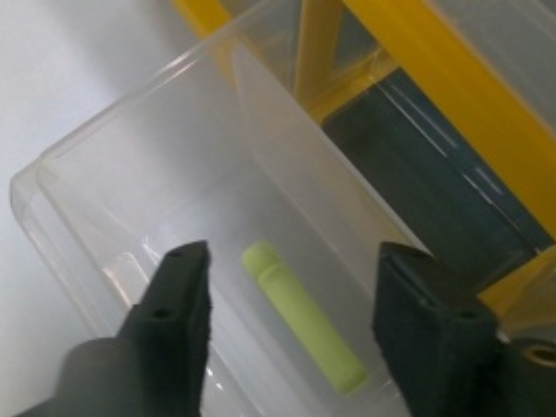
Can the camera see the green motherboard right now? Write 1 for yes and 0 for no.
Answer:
0
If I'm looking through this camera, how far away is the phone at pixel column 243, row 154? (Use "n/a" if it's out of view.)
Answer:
n/a
Where in the image do you see the light green stick, and how far from the camera (in millimeters)? (Use "n/a" if it's out of view.)
Answer:
column 302, row 313, 173 mm
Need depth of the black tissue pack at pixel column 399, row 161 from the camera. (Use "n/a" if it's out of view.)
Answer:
n/a
